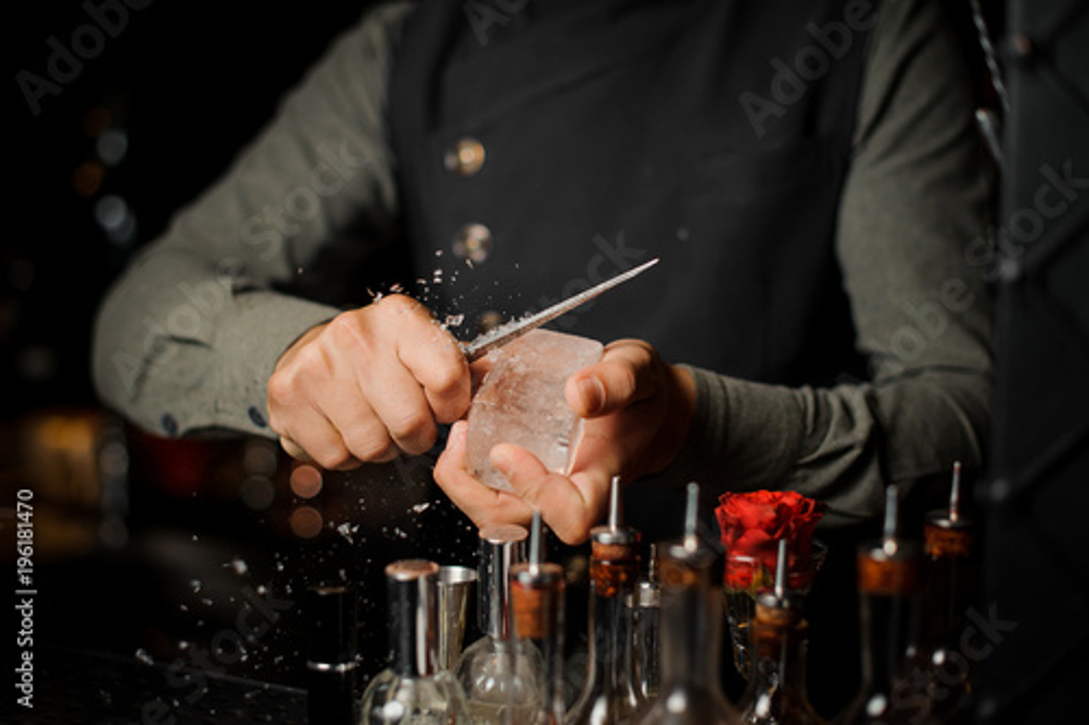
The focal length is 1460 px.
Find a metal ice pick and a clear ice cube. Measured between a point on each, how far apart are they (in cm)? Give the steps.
Metal ice pick: at (543, 316), depth ≈ 69.5 cm
Clear ice cube: at (528, 401), depth ≈ 68.9 cm
Gap in the image plane ≈ 4.1 cm
Depth gap = 69.5 − 68.9 = 0.6 cm
Distance = √(gap in the image plane² + depth gap²) = √(4.1² + 0.6²) = 4.1 cm
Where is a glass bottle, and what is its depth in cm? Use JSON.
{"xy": [948, 606], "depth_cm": 61.9}
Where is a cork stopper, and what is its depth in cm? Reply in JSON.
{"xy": [613, 551], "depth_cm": 59.3}
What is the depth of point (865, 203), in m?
0.997
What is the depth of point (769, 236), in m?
1.010
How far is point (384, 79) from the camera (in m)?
1.111
